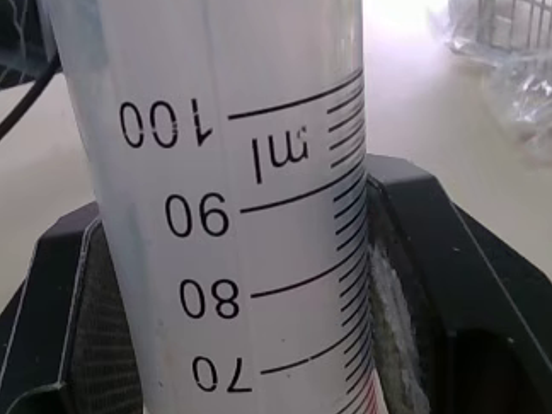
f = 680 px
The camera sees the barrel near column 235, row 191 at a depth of 6.8 centimetres.
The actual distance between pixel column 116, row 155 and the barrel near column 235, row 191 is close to 1.3 centimetres.
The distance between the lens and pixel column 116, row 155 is 6.9 centimetres.
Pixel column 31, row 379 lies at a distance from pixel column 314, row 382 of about 3.5 centimetres.
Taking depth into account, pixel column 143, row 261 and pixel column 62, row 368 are 1.7 centimetres apart.
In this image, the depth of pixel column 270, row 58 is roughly 6.5 centimetres.
